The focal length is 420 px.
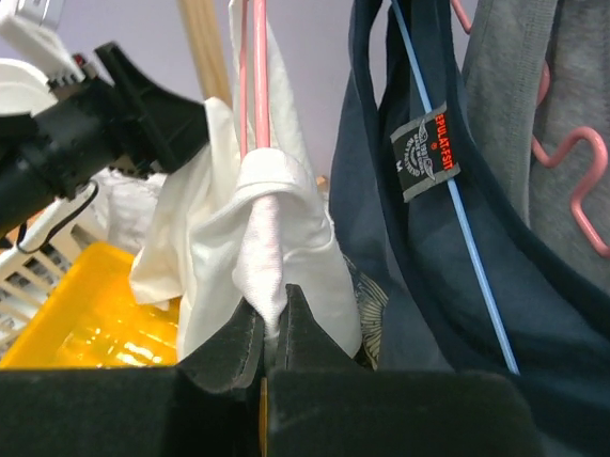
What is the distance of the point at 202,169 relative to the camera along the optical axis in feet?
1.109

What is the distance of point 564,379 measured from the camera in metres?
0.129

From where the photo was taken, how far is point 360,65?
0.259 metres

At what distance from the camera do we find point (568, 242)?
185mm

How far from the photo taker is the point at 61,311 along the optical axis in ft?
1.627

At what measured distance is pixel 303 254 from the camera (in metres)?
0.133

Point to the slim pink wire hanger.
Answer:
(260, 66)

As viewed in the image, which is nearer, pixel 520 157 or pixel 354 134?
pixel 520 157

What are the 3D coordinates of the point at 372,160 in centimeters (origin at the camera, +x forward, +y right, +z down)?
(25.6, 4.1, -4.1)

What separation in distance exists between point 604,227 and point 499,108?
0.244ft

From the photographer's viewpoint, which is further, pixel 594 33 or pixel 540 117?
pixel 540 117

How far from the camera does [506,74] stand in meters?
0.200

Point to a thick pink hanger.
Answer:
[591, 184]

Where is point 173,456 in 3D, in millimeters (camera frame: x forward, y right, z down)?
(38, -12, 21)

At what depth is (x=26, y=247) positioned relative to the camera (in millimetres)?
411

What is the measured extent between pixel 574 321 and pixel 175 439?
0.138 m

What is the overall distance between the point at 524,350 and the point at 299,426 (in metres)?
0.146

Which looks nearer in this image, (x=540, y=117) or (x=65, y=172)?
(x=540, y=117)

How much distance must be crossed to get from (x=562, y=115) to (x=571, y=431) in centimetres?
12.8
